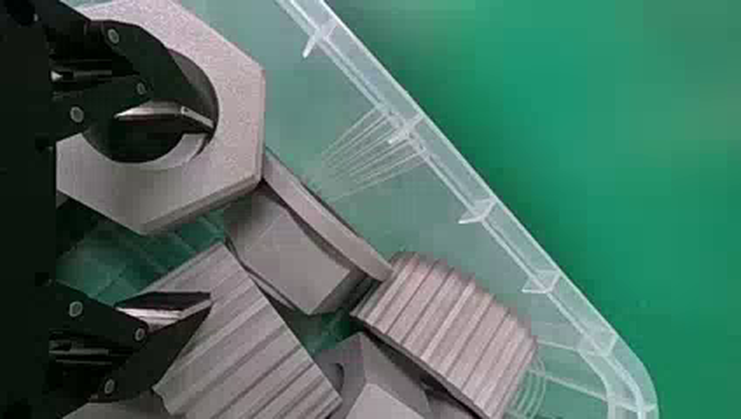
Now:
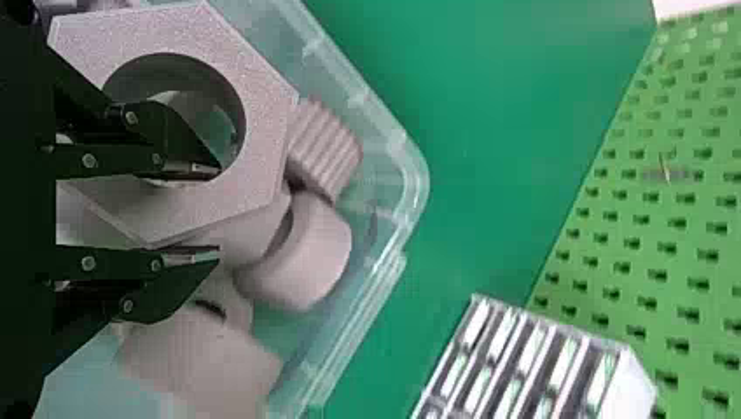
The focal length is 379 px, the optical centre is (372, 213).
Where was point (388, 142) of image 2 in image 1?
[587, 342]
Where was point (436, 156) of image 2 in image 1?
[603, 308]
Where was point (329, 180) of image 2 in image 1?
[488, 398]
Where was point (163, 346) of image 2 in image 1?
out of view
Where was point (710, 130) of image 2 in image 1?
out of view
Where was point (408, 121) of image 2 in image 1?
[563, 264]
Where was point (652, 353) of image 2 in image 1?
out of view
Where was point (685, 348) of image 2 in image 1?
out of view
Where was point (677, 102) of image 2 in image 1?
out of view
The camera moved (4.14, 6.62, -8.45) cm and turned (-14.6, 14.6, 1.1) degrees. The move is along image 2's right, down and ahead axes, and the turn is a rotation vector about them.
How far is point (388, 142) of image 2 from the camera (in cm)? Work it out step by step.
In image 1: (587, 342)
Lens distortion: small
Without the rotation = (587, 342) rotated by (14.6, -14.6, -1.1) degrees = (468, 230)
Disparity in y = 230 − 142 = 88 px
Pixels from centre = 230 − 213 = 17 px
Depth = (focal length × move down − pixels from centre × move ahead) / disparity = (379 × 6.62 − 17 × (-8.45)) / 88 = (2508.98 − (-143.65)) / 88 = 2652.63 / 88 = 30.1 cm
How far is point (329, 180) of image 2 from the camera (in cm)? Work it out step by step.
In image 1: (488, 398)
Lens distortion: small
Without the rotation = (488, 398) rotated by (14.6, -14.6, -1.1) degrees = (385, 283)
Disparity in y = 283 − 180 = 103 px
Pixels from centre = 283 − 213 = 70 px
Depth = (focal length × move down − pixels from centre × move ahead) / disparity = (379 × 6.62 − 70 × (-8.45)) / 103 = (2508.98 − (-591.5)) / 103 = 3100.48 / 103 = 30.1 cm
